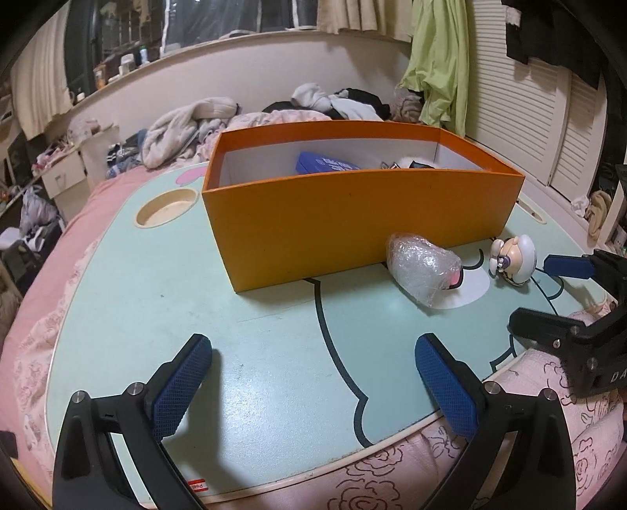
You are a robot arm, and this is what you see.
**Question:** depth of the pale green lap table at (x=157, y=294)
Reply in plain English.
**Answer:** It's about 140 millimeters away.

**Question:** Measure how far the blue pack at (x=325, y=163) and the pale green lap table at (x=157, y=294) are from each other. Reply in plain English.
**Answer:** The distance is about 169 millimeters.

**Question:** Who is nearer to the camera, the blue pack at (x=325, y=163) or the orange box at (x=353, y=220)? Reply in plain English.
**Answer:** The orange box is closer.

**Question:** Which is nearer in depth, the surface at (x=264, y=463) or the surface at (x=370, y=125)? Reply in plain English.
**Answer:** The surface at (x=264, y=463) is the nearer one.

**Question:** What depth would a depth sensor at the camera report for the surface at (x=243, y=323)? Reply in plain English.
**Answer:** Around 128 millimeters.

**Question:** In this photo, does the surface at (x=308, y=67) lie less than 700 millimeters from the point the shot was taken from? Return a boolean.
**Answer:** False

